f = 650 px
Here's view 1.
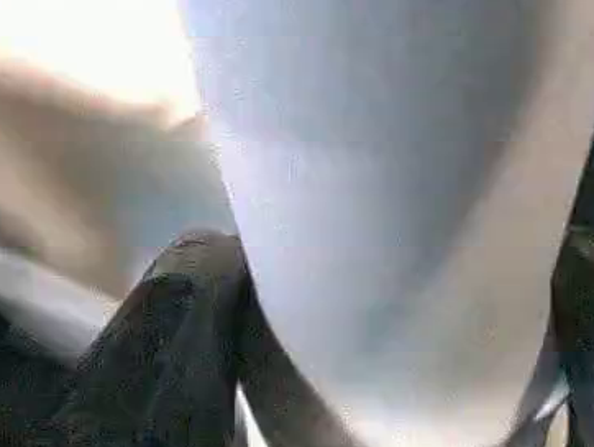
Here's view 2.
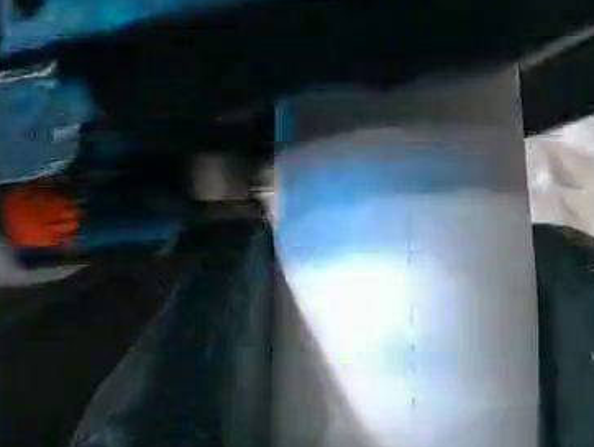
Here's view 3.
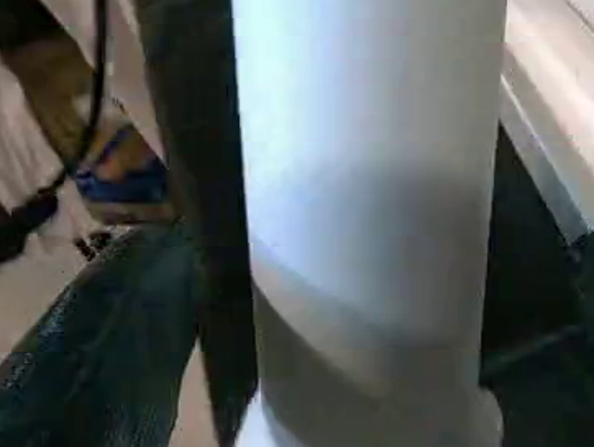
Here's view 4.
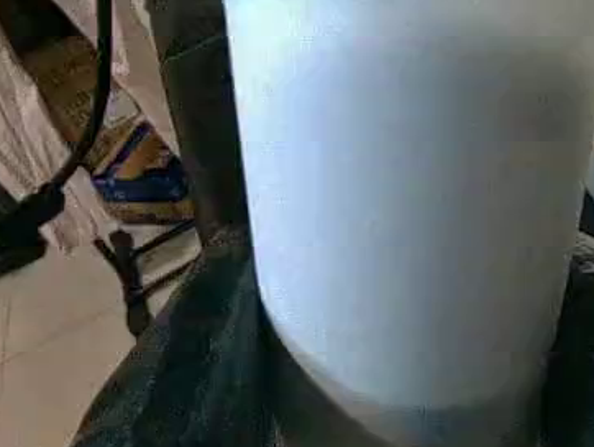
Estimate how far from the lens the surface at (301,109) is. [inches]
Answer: 2.7in
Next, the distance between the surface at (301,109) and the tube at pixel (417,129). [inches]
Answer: 0.5in
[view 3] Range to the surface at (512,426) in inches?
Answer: 7.7in
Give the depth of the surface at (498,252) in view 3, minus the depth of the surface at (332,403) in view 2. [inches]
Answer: 6.2in
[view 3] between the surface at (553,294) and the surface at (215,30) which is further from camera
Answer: the surface at (215,30)
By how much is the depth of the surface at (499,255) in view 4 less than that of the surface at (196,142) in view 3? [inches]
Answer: 11.8in
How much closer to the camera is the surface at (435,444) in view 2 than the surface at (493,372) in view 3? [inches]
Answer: 5.1in
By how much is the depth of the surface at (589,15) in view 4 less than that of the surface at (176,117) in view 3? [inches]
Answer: 13.3in
